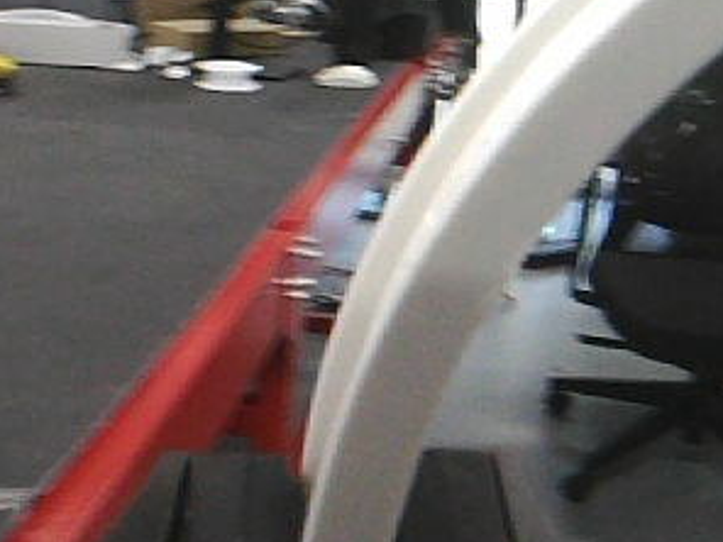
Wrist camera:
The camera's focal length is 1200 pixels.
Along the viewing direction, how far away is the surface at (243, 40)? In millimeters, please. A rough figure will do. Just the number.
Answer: 2380
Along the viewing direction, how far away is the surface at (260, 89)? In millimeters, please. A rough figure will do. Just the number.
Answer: 2028
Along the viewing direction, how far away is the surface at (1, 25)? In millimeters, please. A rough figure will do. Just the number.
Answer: 2123
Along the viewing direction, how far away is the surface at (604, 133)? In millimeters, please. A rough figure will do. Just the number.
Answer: 96
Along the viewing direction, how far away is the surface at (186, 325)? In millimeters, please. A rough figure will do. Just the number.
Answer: 1023
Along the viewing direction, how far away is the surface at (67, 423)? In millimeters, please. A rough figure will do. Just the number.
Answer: 843
